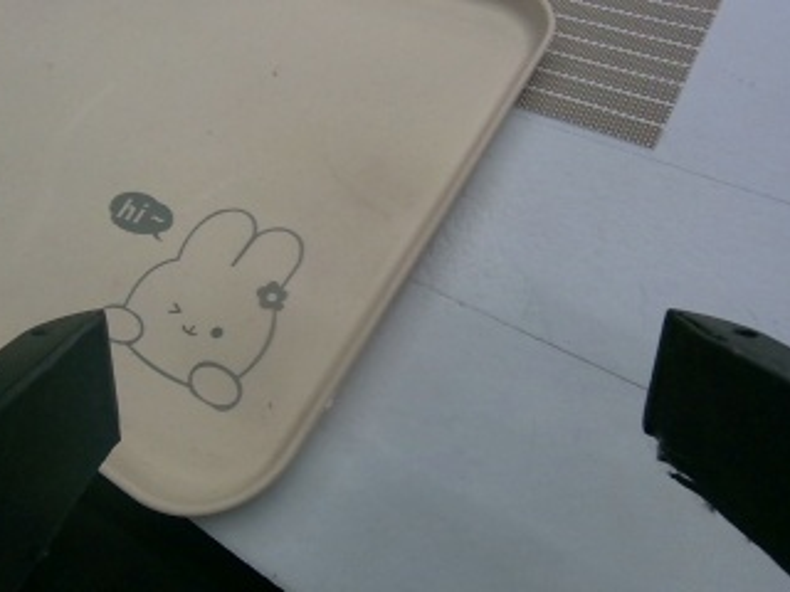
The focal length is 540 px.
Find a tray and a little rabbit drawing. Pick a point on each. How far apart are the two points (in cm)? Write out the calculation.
Tray: pixel (183, 166), depth ≈ 23.4 cm
Little rabbit drawing: pixel (193, 319), depth ≈ 19.8 cm
Gap across the image ≈ 6.7 cm
Depth gap = 23.4 - 19.8 = 3.6 cm
Distance = √(gap across the image² + depth gap²) = √(6.7² + 3.6²) = 7.6 cm
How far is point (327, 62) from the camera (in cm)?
25.3
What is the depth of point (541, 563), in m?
0.150
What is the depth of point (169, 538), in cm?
17.3
